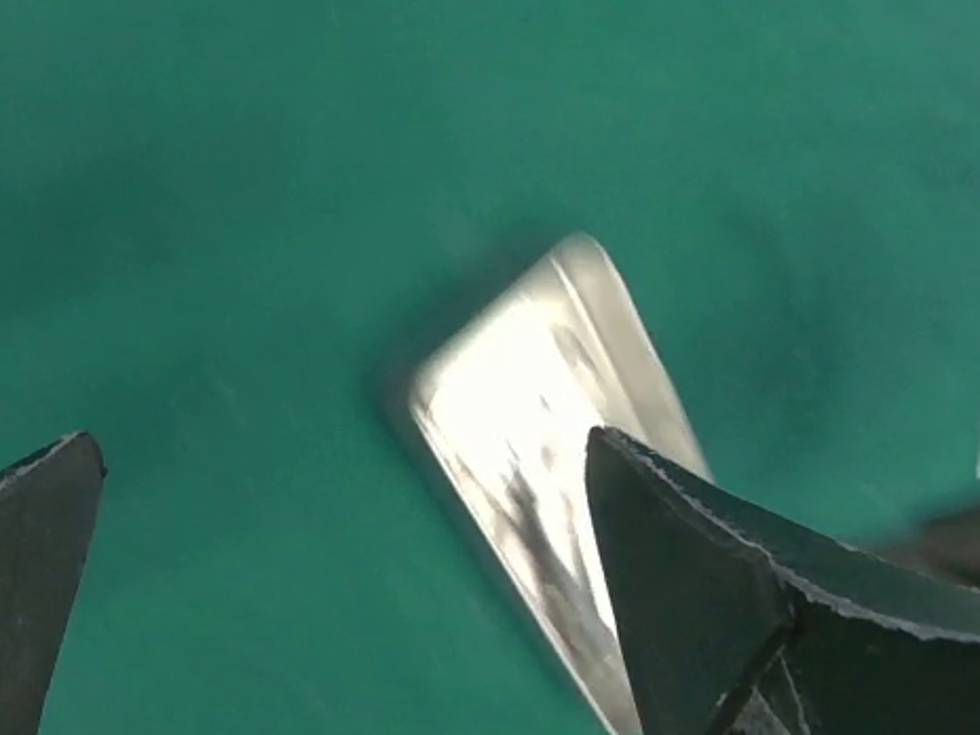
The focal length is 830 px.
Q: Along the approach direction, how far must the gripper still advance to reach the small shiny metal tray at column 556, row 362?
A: ~10.0cm
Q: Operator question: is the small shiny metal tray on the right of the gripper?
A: Yep
